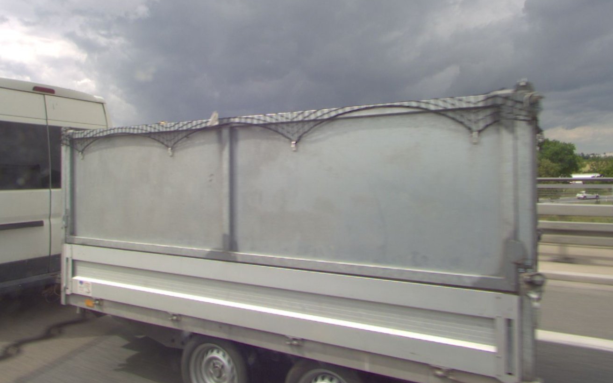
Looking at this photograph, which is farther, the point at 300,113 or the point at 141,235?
the point at 141,235

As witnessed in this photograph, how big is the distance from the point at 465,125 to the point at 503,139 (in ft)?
0.53

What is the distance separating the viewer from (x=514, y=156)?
205 cm

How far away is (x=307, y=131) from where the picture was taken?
2398mm

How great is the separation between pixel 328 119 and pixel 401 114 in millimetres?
356

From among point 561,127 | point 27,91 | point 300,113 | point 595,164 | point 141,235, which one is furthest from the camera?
point 27,91

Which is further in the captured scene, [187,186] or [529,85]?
[187,186]

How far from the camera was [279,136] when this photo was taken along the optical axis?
8.16ft

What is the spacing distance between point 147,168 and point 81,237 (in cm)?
202

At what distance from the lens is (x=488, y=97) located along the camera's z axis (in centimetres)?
202

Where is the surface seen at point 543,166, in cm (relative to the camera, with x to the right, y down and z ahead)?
(97, -10, 201)

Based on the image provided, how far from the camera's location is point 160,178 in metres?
2.89

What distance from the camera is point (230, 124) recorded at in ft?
8.54

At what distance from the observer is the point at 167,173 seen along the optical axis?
112 inches

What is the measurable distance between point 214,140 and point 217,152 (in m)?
0.07

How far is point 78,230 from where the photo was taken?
4397mm

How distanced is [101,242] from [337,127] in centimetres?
334

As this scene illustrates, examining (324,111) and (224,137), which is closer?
(324,111)

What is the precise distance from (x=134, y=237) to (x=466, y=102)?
2186mm

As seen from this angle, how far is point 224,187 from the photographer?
2.65m

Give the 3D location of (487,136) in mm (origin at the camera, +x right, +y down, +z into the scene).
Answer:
(770, -231, 2070)

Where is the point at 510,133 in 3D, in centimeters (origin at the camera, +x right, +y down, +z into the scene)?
(86, -24, 207)

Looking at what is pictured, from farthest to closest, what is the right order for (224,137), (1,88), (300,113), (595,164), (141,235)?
(1,88)
(141,235)
(224,137)
(300,113)
(595,164)
